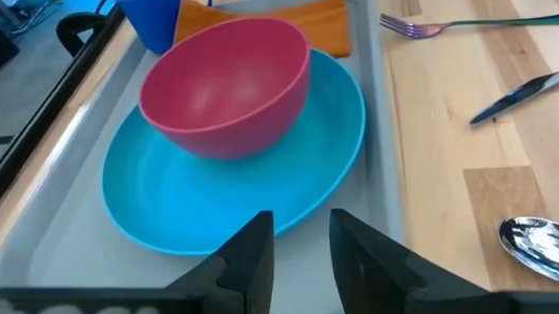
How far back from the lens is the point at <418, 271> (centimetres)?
6.6 centimetres.

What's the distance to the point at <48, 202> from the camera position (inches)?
13.9 inches.

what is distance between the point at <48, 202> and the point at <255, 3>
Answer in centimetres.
37.6 centimetres.

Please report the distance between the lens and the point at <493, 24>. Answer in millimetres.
367 millimetres.

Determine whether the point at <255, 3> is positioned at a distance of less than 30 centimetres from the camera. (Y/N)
N.

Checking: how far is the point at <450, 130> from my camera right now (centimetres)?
29.6 centimetres.

